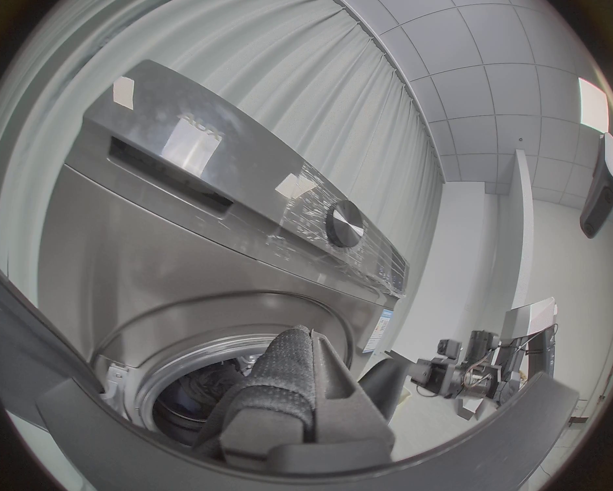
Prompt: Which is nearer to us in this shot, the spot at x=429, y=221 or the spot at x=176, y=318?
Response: The spot at x=176, y=318

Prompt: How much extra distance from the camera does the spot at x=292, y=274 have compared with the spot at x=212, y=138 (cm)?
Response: 7 centimeters

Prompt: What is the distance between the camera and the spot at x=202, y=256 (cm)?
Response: 13 centimeters

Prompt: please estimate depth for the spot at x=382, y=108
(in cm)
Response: 112 centimeters

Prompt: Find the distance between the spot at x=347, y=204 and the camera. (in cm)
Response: 21 centimeters

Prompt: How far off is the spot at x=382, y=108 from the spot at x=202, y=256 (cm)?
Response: 169 centimeters

